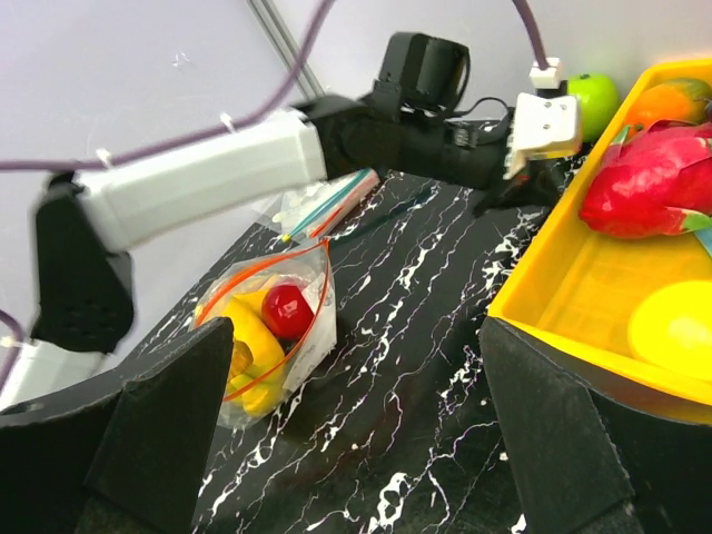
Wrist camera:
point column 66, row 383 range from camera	13.4 inches
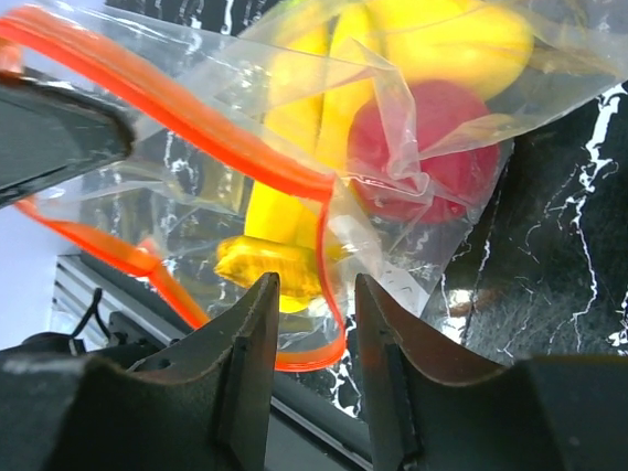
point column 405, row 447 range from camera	2.6 inches
